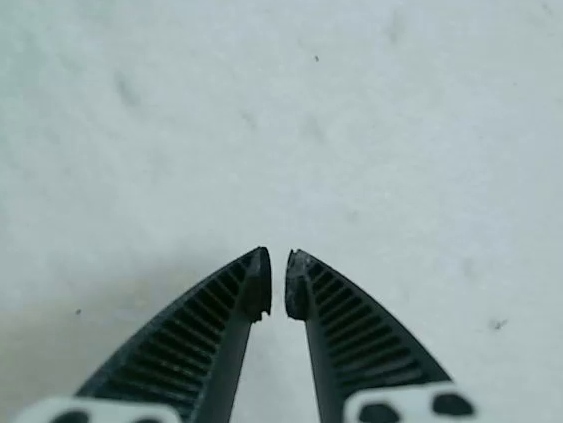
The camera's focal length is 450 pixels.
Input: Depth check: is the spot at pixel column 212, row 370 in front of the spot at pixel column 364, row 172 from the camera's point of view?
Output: Yes
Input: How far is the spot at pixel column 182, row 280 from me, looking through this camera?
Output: 5.7 in
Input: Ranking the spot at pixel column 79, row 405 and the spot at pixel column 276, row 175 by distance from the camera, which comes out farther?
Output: The spot at pixel column 276, row 175
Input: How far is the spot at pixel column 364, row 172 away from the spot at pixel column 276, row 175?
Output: 1.3 in
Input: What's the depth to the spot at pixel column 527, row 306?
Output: 6.6 in
